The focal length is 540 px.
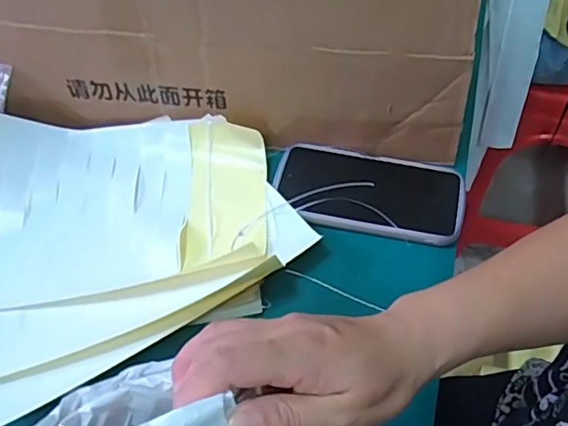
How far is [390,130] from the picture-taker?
509 mm

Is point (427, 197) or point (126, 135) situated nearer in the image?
point (427, 197)

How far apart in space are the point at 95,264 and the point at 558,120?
817 mm

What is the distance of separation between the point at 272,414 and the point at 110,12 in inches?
15.15

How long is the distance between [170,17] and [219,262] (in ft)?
0.690

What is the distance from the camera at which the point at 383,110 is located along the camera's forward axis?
497 millimetres

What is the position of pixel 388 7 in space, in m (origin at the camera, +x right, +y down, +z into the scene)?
(0.086, -0.164, 0.447)

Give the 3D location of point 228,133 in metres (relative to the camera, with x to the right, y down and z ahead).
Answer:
(-0.048, -0.072, 0.523)

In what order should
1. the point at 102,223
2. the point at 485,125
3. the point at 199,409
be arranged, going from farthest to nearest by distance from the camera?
the point at 485,125, the point at 102,223, the point at 199,409

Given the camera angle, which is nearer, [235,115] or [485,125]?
[235,115]

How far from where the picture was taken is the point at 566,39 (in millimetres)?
811

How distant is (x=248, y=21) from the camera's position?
1.553 ft

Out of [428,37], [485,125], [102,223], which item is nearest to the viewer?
[428,37]

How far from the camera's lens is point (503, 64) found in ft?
2.885

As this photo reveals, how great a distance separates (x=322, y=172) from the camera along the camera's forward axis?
511 mm

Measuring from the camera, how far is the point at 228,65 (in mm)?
501

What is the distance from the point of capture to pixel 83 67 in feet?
1.746

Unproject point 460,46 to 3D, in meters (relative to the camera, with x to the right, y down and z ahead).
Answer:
(0.147, -0.137, 0.448)

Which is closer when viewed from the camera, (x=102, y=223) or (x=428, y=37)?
(x=428, y=37)

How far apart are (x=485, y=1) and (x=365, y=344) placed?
2.483 ft

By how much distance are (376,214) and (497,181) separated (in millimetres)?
1157

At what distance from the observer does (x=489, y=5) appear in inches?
33.24

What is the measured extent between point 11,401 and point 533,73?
0.851 meters
